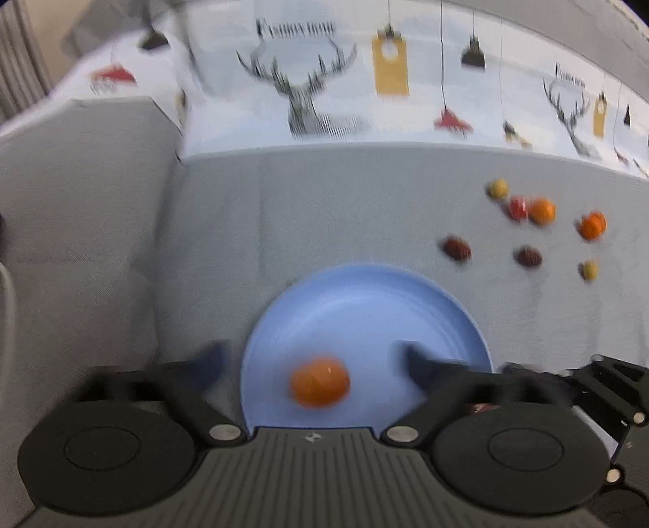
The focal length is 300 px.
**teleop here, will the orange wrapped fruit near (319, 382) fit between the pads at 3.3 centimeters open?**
nope

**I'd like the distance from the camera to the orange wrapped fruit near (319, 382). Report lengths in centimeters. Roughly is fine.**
I'd estimate 20 centimeters.

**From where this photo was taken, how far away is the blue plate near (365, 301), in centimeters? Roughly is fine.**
Maybe 26 centimeters.

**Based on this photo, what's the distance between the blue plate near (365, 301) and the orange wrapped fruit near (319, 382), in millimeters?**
Best guess: 87 millimeters.

